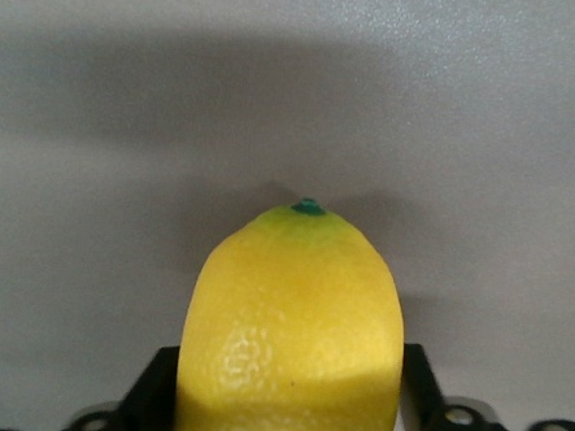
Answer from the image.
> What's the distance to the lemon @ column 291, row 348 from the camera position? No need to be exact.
0.12 m
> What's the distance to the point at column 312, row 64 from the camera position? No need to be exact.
0.14 m
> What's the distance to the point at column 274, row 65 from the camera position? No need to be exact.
0.14 m
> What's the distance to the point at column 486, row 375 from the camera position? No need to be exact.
0.17 m
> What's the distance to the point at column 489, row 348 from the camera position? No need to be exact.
0.17 m
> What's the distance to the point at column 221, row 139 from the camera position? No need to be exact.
0.15 m
